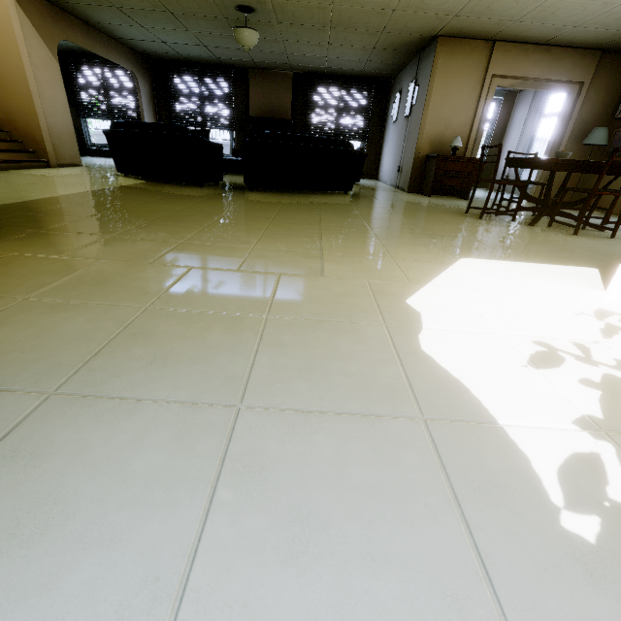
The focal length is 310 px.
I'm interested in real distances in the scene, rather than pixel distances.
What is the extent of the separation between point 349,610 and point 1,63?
28.5 feet

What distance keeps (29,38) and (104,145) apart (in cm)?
529

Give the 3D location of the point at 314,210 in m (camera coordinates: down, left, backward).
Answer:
(-1.26, -0.05, -3.91)

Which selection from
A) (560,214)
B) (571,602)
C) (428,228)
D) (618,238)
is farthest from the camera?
(560,214)

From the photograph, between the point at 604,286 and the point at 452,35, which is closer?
the point at 604,286

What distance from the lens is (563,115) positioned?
6.38m

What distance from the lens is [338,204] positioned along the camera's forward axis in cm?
454

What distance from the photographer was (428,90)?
6242 mm

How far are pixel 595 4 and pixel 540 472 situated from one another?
6899 mm

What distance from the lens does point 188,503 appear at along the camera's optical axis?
23.7 inches

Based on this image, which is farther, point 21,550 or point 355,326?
point 355,326

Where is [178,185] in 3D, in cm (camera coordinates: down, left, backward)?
(-205, 218, -510)

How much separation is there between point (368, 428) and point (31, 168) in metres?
7.78

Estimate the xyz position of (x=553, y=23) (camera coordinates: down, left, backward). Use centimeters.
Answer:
(-466, -395, -505)

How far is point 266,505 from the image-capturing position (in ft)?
2.00

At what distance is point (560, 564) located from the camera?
0.55 m

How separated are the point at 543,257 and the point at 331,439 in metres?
2.72

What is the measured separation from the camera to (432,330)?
1.30m

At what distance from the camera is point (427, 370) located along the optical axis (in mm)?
1047

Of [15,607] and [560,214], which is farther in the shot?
[560,214]

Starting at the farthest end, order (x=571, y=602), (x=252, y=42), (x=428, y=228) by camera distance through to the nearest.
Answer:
1. (x=252, y=42)
2. (x=428, y=228)
3. (x=571, y=602)

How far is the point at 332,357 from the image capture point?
1072 mm

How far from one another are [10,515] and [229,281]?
1177 millimetres
